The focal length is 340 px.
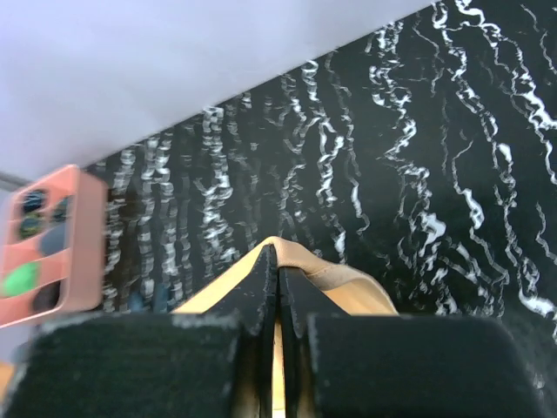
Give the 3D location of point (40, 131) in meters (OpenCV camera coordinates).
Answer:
(-0.495, -0.167, 0.691)

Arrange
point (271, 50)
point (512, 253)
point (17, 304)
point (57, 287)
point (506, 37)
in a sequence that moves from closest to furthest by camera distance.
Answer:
1. point (512, 253)
2. point (506, 37)
3. point (271, 50)
4. point (57, 287)
5. point (17, 304)

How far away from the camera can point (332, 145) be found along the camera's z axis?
0.543m

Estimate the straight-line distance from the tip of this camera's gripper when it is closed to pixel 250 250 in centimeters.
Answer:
41.1

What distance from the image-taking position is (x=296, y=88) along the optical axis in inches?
24.01

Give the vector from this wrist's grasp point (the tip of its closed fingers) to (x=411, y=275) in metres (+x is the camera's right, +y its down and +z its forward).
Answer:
(0.168, 0.061, 0.287)

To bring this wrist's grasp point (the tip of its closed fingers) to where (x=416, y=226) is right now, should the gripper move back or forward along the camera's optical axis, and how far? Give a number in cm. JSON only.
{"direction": "forward", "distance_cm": 30.2}

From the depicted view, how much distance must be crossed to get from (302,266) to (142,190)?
0.666 metres

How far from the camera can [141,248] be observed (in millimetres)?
666

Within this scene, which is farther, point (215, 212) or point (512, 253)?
point (215, 212)

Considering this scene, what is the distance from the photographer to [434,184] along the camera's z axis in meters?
0.457

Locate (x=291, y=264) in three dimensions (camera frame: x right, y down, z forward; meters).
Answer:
(0.004, 0.018, 0.122)

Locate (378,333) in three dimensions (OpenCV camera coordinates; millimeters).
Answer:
(9, 12, 33)

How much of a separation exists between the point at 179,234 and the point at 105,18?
359 millimetres

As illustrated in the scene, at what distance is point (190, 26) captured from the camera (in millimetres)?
521

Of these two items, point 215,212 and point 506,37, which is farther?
point 215,212

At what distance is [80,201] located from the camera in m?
0.686

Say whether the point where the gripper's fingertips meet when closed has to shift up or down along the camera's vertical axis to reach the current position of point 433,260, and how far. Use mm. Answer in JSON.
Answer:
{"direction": "down", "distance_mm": 41}

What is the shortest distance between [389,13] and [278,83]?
0.217 meters

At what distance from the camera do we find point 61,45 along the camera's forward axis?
1.709 ft

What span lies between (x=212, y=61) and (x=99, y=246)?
1.432ft

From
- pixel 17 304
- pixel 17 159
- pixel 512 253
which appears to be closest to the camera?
pixel 512 253

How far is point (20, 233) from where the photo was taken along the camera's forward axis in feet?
2.494

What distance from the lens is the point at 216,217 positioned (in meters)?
0.606

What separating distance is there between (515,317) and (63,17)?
2.304 ft

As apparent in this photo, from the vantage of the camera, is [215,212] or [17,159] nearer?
[215,212]

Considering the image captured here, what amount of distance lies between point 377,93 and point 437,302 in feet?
1.062
